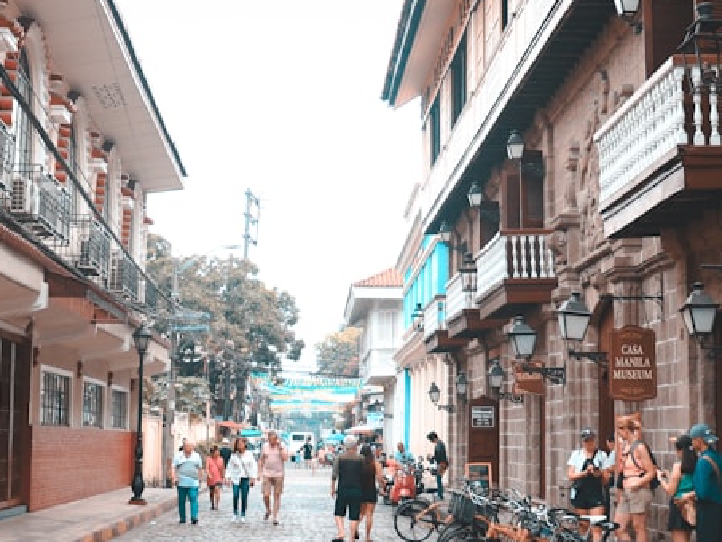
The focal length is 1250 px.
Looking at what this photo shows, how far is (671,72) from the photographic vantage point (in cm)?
1143

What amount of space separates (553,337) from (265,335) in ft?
171

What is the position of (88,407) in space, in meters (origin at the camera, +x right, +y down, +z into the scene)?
(-6.11, 3.06, 27.67)

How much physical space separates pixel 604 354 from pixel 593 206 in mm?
2179

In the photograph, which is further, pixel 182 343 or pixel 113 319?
pixel 182 343

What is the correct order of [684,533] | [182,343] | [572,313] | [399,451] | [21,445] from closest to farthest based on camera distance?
1. [684,533]
2. [572,313]
3. [21,445]
4. [399,451]
5. [182,343]

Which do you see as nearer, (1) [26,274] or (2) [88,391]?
(1) [26,274]

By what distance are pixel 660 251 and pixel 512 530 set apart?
396cm

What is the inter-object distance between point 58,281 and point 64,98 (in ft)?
24.3

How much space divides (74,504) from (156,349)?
9217 millimetres

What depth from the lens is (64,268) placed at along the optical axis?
17709 mm

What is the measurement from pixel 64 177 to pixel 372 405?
4898cm

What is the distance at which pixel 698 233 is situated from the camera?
13.0 metres

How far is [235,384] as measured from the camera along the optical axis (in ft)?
236

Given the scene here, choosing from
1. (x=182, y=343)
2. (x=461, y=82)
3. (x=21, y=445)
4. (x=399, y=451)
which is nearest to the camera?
(x=21, y=445)

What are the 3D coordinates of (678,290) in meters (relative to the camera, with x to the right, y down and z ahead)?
(3.40, 0.22, 13.78)

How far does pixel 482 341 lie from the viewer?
25.9 metres

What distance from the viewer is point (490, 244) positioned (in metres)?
20.3

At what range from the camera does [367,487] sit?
18.8 metres

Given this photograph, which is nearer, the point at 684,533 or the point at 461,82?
the point at 684,533

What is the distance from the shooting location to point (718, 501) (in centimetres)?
1085

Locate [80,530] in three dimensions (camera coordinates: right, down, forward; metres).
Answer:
(-4.04, 3.73, 17.75)

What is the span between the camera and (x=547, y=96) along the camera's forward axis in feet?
64.9
